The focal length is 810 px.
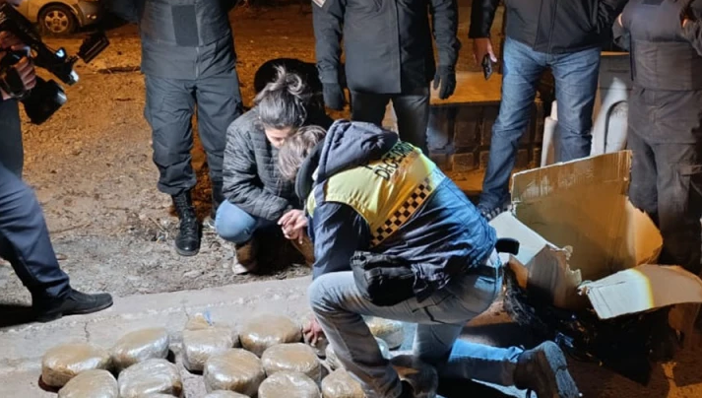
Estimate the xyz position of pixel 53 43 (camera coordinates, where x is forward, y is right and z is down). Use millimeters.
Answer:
(10354, -3728, -1954)

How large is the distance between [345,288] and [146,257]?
2.02m

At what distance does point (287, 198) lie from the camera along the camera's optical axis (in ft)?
12.8

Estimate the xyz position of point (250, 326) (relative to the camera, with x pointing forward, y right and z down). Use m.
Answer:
(3.56, -0.43, 0.55)

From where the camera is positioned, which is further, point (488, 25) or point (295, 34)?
point (295, 34)

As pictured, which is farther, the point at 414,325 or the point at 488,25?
the point at 488,25

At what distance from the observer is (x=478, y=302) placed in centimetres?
291

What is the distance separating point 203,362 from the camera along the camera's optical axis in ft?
11.3

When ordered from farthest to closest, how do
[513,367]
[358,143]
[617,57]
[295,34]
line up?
[295,34] > [617,57] > [513,367] > [358,143]

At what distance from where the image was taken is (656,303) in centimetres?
317

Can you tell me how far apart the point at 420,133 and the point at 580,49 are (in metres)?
0.99

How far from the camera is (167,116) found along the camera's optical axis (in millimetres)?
4390

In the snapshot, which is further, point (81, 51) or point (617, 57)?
point (617, 57)

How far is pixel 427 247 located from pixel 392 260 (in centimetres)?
13

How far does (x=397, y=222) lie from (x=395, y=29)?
1.78 metres

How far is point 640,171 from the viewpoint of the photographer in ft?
13.2

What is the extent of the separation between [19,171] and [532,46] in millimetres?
2658

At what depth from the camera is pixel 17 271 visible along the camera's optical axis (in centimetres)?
374

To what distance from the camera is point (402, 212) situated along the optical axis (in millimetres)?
2731

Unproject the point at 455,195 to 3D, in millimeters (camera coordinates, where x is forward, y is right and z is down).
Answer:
(2866, 370, -13)

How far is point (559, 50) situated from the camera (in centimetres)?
429

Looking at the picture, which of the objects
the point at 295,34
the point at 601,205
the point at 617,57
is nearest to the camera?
the point at 601,205

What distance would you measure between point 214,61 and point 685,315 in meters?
2.62
